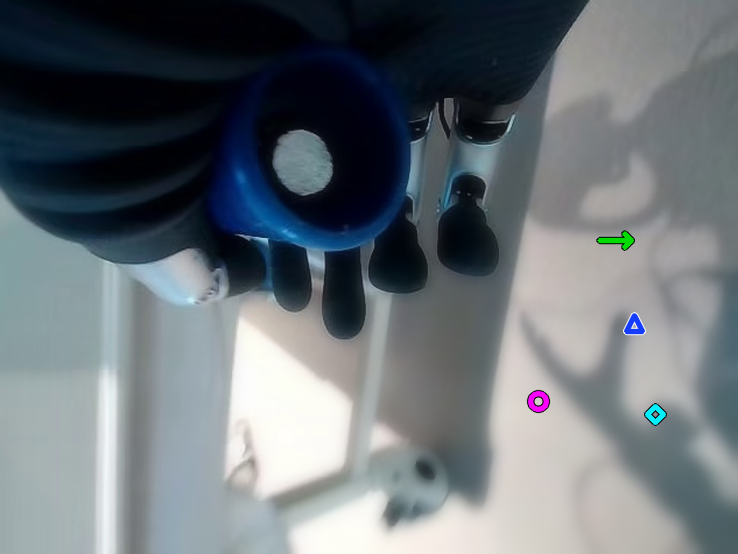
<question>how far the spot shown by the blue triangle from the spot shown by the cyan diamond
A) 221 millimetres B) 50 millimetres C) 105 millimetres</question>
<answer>C</answer>
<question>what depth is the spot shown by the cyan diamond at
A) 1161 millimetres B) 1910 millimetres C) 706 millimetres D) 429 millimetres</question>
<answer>D</answer>
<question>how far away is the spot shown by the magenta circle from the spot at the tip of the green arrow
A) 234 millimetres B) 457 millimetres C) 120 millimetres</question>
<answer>A</answer>
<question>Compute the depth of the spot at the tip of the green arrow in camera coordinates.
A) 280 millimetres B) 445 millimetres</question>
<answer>B</answer>
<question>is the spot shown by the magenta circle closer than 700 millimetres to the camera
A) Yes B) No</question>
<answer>A</answer>
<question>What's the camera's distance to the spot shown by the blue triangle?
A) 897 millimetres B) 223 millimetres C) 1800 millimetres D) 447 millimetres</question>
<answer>D</answer>
